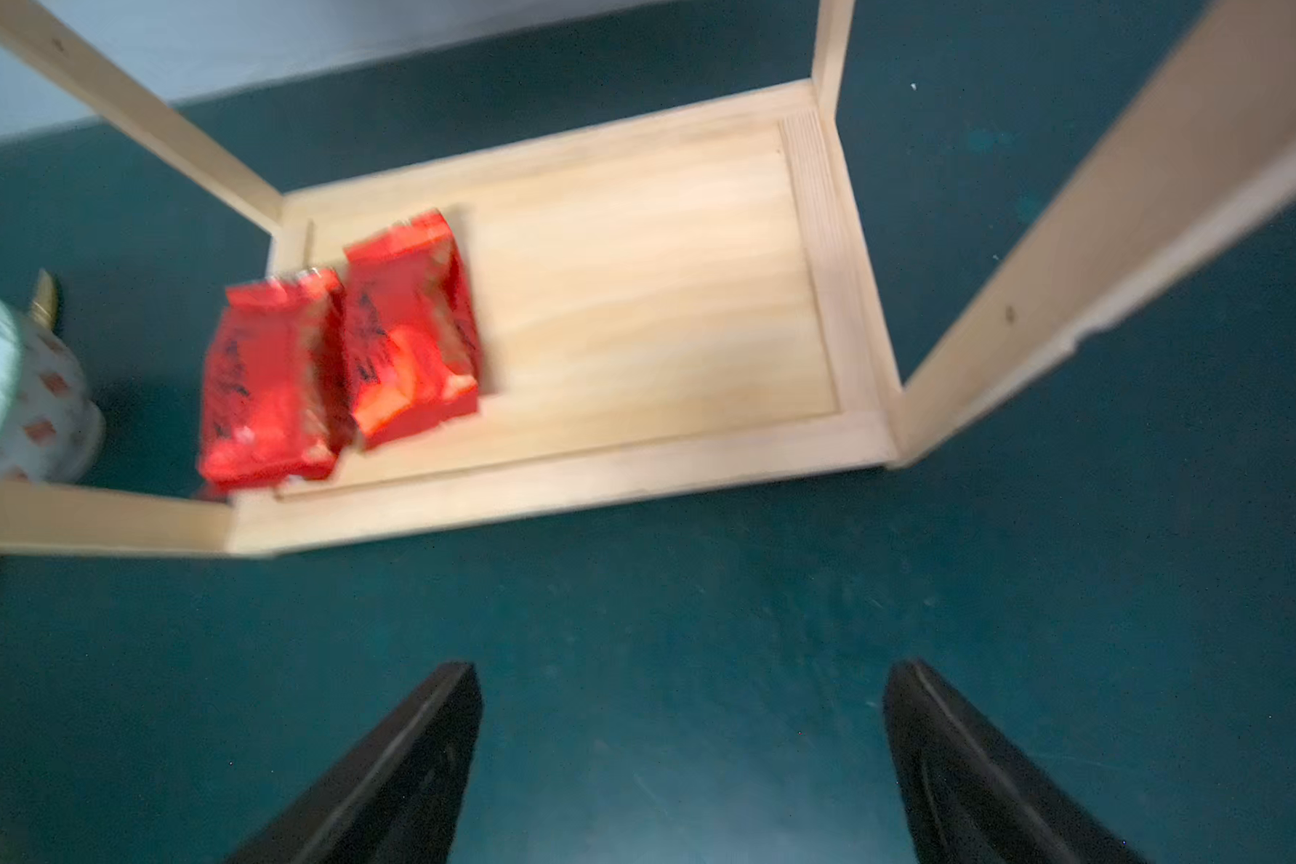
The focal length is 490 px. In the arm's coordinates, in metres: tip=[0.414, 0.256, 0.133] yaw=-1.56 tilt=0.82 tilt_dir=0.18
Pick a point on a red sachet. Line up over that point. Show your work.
Red sachet: pixel (411, 323)
Going straight down, the gripper lands at: (718, 647)
Error right in the image ≈ -0.136 m
Error up in the image ≈ 0.127 m
Image right, in the arm's axes = (cos(yaw), sin(yaw)) = (cos(-1.56), sin(-1.56)) = (0.011, -1.000)
Image up, in the arm's axes = (-sin(yaw), cos(yaw)) = (1.000, 0.011)
Move = error right · image right + error up · image up = -0.136 · (0.011, -1.000) + 0.127 · (1.000, 0.011) = (0.126, 0.137) m
Target = tip + move = (0.414, 0.256) + (0.126, 0.137) = (0.540, 0.393) m
Distance to move = √(0.126² + 0.137²) = 0.186 m
Already lined up (within 0.02 m)? 0.186 ≥ 0.02, so no
